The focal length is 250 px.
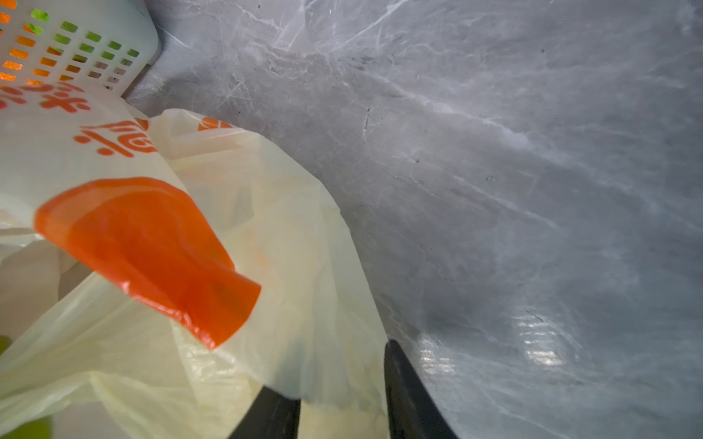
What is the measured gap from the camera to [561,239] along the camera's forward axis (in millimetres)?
120

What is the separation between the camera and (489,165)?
0.13 m

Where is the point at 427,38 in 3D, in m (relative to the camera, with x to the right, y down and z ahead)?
(0.049, -0.095, 0.144)

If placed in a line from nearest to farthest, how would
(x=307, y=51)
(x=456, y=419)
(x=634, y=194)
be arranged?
(x=634, y=194), (x=456, y=419), (x=307, y=51)

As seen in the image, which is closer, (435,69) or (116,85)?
(435,69)

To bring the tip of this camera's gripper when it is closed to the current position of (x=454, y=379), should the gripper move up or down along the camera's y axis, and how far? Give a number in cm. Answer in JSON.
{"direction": "down", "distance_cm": 3.5}

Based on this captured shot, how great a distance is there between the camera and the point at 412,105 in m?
0.15

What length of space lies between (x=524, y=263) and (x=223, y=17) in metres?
0.27

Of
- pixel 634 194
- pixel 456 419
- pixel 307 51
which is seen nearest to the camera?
pixel 634 194

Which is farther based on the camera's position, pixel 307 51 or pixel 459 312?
pixel 307 51

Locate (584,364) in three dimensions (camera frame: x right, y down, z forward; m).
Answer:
(0.113, 0.067, 0.116)

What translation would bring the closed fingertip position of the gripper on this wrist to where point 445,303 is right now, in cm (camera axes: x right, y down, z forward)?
(5.8, -0.3, 4.3)

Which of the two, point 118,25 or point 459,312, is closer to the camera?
point 459,312

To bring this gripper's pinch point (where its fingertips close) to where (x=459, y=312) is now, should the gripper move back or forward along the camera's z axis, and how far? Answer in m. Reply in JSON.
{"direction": "forward", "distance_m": 0.040}

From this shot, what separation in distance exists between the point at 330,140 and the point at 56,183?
4.90 inches

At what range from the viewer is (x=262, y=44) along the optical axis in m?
0.18

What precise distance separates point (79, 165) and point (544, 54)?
0.683 ft

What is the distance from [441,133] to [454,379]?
0.421 ft

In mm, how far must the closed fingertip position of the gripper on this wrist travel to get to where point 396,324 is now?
63

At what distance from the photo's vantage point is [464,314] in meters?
0.13

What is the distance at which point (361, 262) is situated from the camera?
0.501ft

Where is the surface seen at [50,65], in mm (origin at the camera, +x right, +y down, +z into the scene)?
(-209, -98, 176)

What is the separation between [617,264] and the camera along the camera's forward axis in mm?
112

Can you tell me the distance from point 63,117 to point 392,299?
17.3 centimetres

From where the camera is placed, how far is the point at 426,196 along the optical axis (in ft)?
0.47

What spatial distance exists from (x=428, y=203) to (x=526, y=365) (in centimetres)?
9.0

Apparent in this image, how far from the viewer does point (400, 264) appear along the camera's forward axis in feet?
0.48
